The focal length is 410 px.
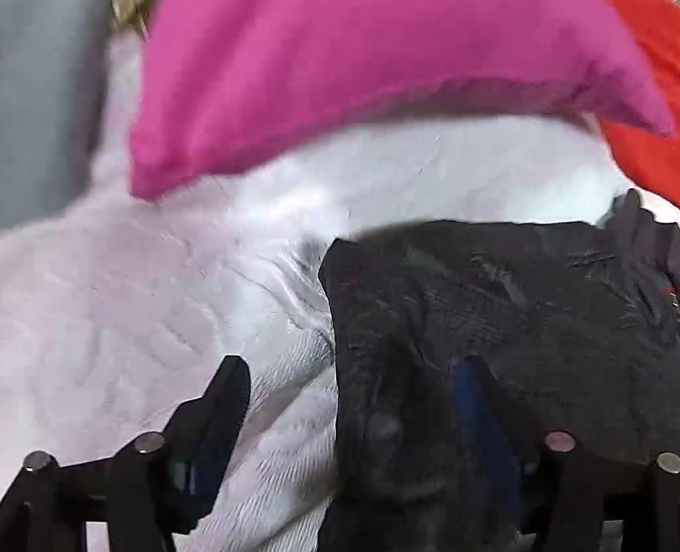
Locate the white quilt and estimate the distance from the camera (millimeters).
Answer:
[55,334], 163 millimeters

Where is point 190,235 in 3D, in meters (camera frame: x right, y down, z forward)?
(-0.085, -0.022, 0.219)

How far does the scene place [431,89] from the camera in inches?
6.22

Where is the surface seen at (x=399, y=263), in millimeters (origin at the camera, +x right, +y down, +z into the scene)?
(29, -6, 195)

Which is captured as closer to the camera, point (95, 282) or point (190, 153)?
point (190, 153)

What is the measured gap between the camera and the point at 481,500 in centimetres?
13.3

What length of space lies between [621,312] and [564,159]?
0.411 ft

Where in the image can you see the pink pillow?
[351,18]

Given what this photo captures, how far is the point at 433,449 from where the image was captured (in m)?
0.141

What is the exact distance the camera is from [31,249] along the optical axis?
7.35 inches

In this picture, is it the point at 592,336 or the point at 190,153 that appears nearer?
the point at 190,153

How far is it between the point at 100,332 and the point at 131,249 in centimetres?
5.4

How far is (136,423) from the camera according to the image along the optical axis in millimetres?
148

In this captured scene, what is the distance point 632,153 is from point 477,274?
0.412 meters

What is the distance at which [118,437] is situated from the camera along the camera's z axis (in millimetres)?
143

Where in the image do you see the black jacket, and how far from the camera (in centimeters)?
(549, 334), 19.4 centimeters

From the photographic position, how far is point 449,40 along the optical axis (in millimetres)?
142

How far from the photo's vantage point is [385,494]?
0.431ft

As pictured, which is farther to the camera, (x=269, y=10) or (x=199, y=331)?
(x=199, y=331)

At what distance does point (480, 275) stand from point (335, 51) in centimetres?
13.4
